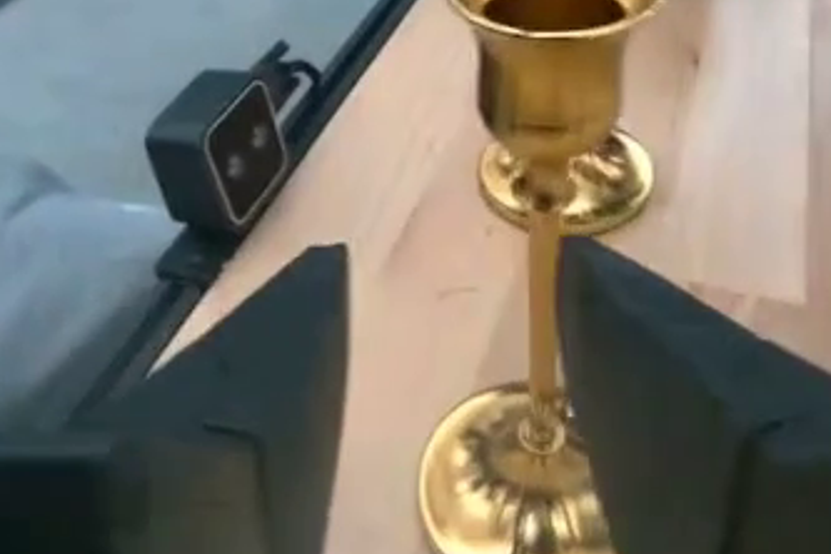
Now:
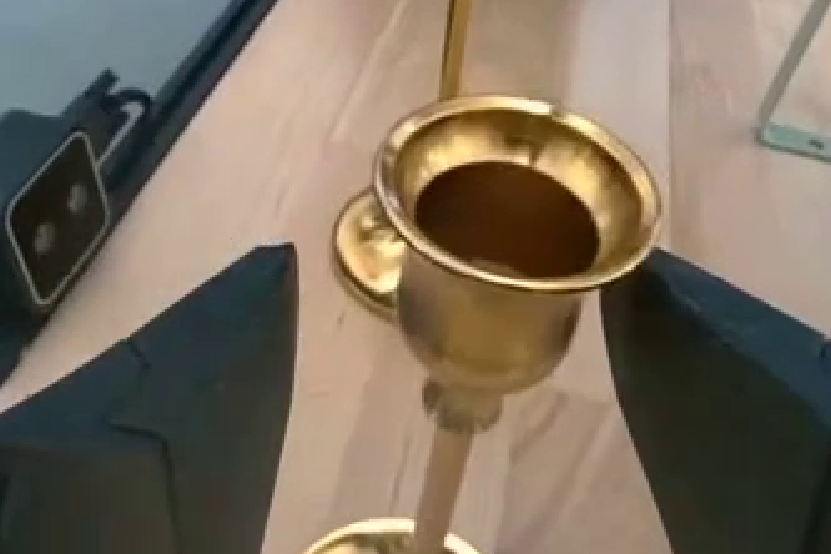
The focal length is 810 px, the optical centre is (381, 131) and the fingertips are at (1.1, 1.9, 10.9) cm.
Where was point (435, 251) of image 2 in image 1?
[498, 26]
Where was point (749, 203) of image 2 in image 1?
out of view
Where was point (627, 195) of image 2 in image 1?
out of view
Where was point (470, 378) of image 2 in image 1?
[542, 148]
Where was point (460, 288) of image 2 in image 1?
[522, 49]
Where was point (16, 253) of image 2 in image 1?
[215, 177]
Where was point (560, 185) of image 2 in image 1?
out of view
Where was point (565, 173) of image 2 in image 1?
out of view
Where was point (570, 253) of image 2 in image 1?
[605, 21]
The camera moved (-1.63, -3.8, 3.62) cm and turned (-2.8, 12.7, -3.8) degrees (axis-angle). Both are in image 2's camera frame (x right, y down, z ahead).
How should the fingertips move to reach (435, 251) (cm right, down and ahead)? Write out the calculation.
Match in image 1: (498, 26)
Lens distortion: small
Corrected for the turn = (498, 26) rotated by (2.8, -12.7, 3.8) degrees = (326, -12)
Shift in y = -12 - 251 = -263 px
Pixels from centre = -12 - 131 = -143 px
Depth = (focal length * move down - pixels from centre * move ahead) / shift = (810 * (-3.8) - (-143) * 3.62) / (-263) = (-3078 - (-517.66)) / (-263) = -2560.34 / (-263) = 9.7 cm
Right of the camera = (x - centre x) * depth / focal length = (435 - 381) * 9.7 / 810 = 0.6 cm
Down from the camera = (y - centre y) * depth / focal length = (251 - 131) * 9.7 / 810 = 1.4 cm
Offset = (right, down, depth) - fingertips = (0.6, 1.4, 9.7) - (1.1, 1.9, 10.9) = (-0.5, -0.5, -1.2) cm
Between the fingers? yes
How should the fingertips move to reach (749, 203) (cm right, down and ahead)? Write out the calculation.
Match in image 1: out of view, so can't triangulate
Estimated depth: about 32.7 cm
Right of the camera = (x - centre x) * depth / focal length = (749 - 381) * 32.7 / 810 = 14.9 cm
Down from the camera = (y - centre y) * depth / focal length = (203 - 131) * 32.7 / 810 = 2.9 cm
Offset = (right, down, depth) - fingertips = (14.9, 2.9, 32.7) - (1.1, 1.9, 10.9) = (13.8, 1.0, 21.8) cm
Between the fingers? no
